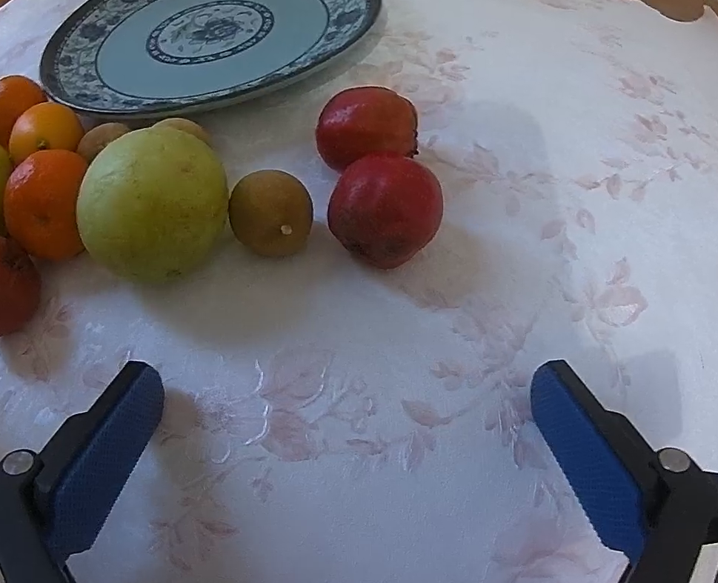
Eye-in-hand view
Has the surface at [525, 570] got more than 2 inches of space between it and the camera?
yes
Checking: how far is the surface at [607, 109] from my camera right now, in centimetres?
The depth is 17.6 centimetres.
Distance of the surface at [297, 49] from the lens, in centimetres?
Looks like 18.3 centimetres.
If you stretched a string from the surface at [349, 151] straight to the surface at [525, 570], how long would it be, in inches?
Estimated: 5.1 inches.
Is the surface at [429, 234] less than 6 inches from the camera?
yes
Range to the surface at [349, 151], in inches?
Roughly 5.3 inches.
